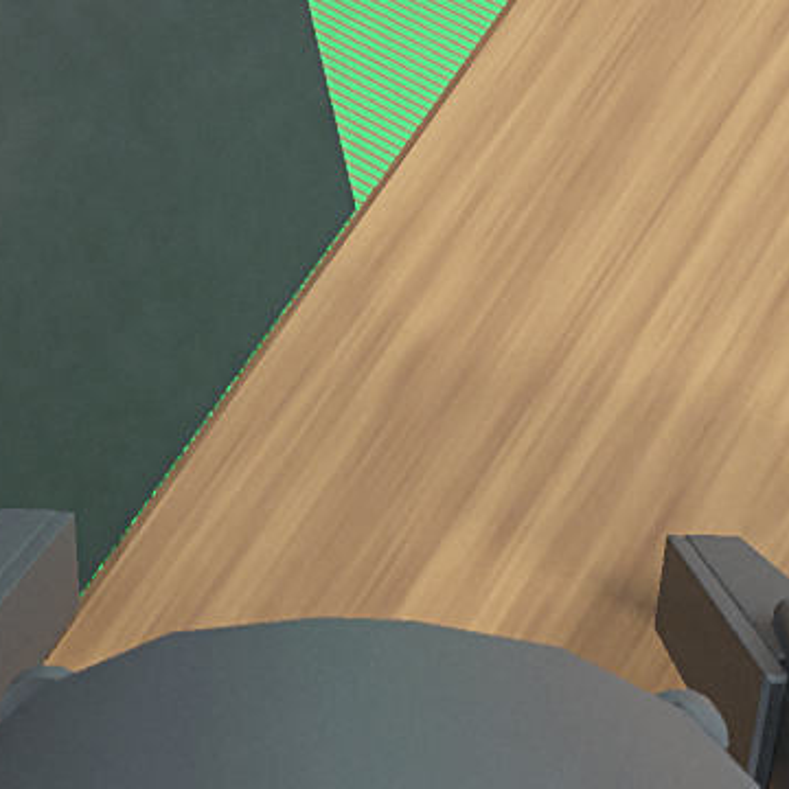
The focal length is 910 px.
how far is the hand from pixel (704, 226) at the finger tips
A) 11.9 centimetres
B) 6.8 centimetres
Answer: B
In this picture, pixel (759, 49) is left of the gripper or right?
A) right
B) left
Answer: A
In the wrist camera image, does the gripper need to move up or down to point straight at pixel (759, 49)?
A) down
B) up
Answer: B
